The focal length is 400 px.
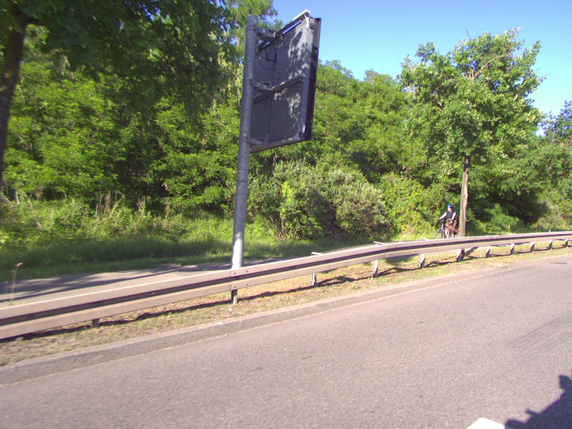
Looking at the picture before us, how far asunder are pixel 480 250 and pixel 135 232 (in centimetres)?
1239

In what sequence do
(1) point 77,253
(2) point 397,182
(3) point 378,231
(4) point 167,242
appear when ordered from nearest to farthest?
(1) point 77,253
(4) point 167,242
(3) point 378,231
(2) point 397,182

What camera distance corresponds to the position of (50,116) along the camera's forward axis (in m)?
15.7

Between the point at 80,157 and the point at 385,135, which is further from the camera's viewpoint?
the point at 385,135

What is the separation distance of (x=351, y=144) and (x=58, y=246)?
44.4ft

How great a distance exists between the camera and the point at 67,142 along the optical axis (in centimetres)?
1325

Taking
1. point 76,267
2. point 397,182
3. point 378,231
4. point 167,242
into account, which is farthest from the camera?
point 397,182

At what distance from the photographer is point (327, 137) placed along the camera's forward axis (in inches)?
731

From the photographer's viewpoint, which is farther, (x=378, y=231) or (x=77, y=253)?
(x=378, y=231)

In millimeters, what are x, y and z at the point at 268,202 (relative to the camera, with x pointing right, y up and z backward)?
(-668, 457, -15966)

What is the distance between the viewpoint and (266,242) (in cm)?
1411

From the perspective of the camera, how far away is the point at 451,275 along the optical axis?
30.6 feet

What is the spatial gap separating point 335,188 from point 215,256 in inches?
279

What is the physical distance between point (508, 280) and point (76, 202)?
1300 centimetres

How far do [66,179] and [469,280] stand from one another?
11810 mm

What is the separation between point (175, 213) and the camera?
52.4 ft

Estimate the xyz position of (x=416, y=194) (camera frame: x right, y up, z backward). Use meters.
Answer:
(7.02, 1.03, -21.65)

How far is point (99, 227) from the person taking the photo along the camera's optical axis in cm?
1318

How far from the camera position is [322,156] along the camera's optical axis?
17.1 m

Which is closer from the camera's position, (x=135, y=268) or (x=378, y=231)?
(x=135, y=268)

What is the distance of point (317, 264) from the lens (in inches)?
282

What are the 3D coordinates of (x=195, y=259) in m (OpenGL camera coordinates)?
(-2.29, -1.08, -10.26)

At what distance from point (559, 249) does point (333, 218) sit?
895 centimetres
